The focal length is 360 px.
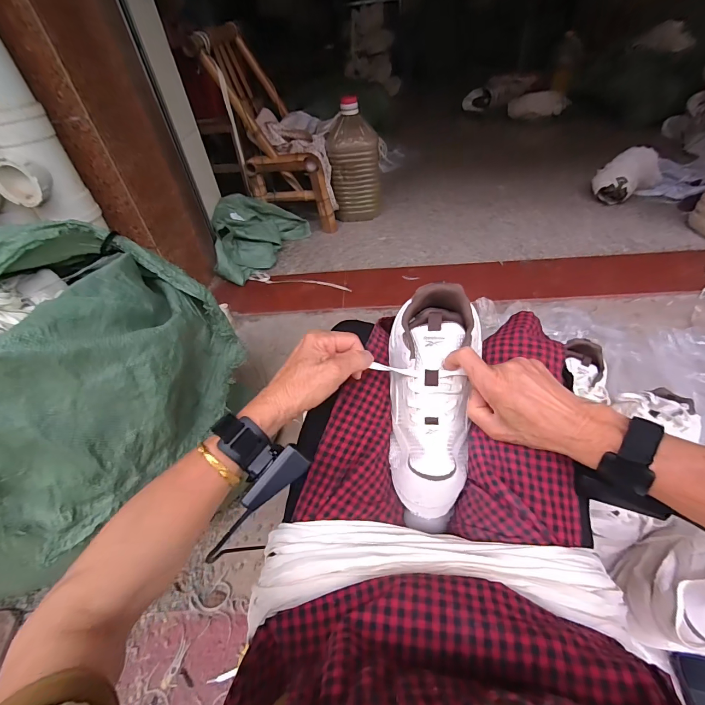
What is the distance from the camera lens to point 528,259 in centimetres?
117.5

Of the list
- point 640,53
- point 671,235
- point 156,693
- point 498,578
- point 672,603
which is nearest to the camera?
point 498,578

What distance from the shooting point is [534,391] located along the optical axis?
1.087 ft

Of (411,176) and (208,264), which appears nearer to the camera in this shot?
(208,264)

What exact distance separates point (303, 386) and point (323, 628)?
20.0 centimetres

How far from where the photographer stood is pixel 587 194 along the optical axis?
4.490 feet

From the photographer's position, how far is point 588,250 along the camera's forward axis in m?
1.165

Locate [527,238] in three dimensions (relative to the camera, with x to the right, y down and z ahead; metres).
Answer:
(0.603, -0.393, 1.232)

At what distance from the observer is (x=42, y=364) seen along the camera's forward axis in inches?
16.72

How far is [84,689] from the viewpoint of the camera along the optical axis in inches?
7.63

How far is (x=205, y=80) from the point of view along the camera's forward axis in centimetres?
115.1

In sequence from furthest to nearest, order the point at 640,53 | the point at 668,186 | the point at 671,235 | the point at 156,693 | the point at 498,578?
the point at 640,53
the point at 668,186
the point at 671,235
the point at 156,693
the point at 498,578

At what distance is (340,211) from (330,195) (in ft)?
0.405

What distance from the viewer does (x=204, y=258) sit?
3.958 ft

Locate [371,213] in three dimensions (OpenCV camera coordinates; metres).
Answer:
(0.077, -0.567, 1.461)

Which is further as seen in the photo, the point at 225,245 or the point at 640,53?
the point at 640,53

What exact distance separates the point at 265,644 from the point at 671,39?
269.6cm

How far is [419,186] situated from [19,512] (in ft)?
5.712

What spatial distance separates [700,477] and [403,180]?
1.739 m

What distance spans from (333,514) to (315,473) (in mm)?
49

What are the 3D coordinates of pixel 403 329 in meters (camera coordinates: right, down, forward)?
(0.060, -0.028, 0.425)

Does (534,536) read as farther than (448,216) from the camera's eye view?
No

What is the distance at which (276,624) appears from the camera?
11.71 inches
